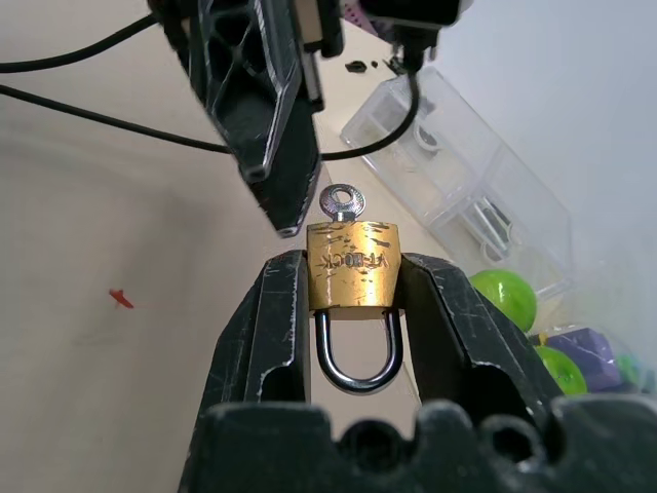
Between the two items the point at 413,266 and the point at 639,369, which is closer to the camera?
the point at 413,266

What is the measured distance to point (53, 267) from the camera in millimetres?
225

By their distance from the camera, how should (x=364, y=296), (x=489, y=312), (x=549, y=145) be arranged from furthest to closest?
(x=549, y=145)
(x=364, y=296)
(x=489, y=312)

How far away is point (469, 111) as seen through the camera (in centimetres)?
56.3

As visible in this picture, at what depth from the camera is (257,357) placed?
6.4 cm

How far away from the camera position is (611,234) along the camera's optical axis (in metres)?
0.520

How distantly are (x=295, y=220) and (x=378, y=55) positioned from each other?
0.668 m

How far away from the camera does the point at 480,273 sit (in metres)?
0.413

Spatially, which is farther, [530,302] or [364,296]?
[530,302]

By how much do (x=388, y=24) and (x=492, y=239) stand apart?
1.133ft

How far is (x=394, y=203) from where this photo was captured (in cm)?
48.4

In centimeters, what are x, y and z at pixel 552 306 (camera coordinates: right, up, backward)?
(25.7, -7.0, -45.4)

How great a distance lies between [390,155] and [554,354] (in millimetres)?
268

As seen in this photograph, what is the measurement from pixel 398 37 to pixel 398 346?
0.438ft

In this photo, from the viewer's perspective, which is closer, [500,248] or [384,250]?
[384,250]

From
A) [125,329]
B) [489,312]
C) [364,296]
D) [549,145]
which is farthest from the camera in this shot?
[549,145]

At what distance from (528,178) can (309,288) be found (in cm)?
54.8

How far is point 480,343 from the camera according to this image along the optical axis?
65 millimetres

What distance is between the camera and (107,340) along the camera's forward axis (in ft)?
0.730

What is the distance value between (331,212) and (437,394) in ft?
0.187

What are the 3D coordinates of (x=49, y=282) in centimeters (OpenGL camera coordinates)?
(-15.2, -2.1, -22.0)

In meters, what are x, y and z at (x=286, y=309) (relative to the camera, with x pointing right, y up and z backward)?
(-0.007, -0.012, -0.075)

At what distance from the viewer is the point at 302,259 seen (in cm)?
9.9
